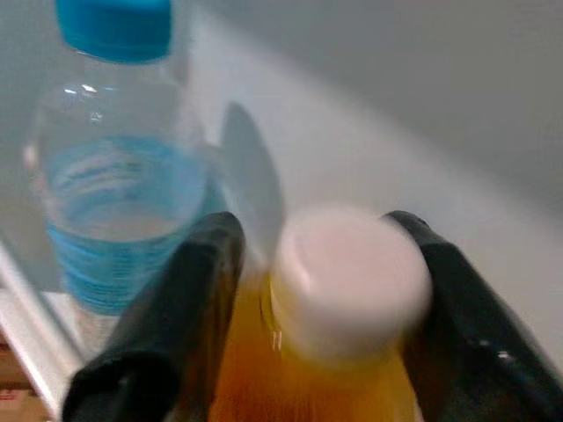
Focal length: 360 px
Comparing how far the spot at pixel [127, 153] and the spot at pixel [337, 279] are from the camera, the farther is the spot at pixel [127, 153].
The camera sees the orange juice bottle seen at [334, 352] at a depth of 66 mm.
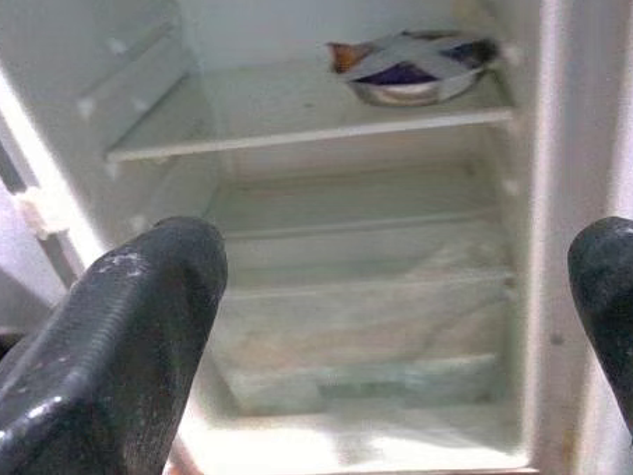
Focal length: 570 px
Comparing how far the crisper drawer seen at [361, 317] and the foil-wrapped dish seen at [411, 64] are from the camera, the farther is the crisper drawer.
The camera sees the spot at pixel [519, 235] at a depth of 516 mm.
